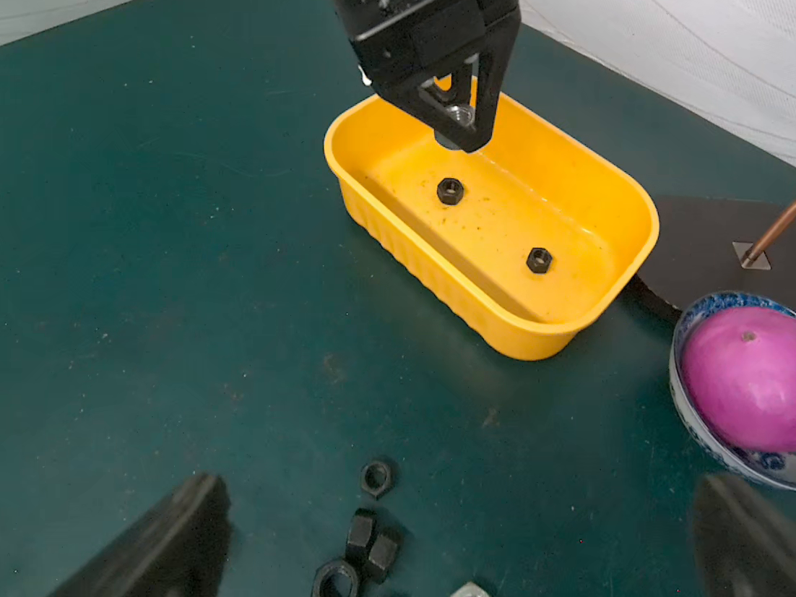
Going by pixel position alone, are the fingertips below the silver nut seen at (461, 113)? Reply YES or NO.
YES.

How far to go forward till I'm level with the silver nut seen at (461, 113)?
178 mm.

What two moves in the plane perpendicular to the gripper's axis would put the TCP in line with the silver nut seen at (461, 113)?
Right by 4 mm, up by 28 mm.

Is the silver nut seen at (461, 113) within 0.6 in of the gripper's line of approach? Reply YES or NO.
NO.

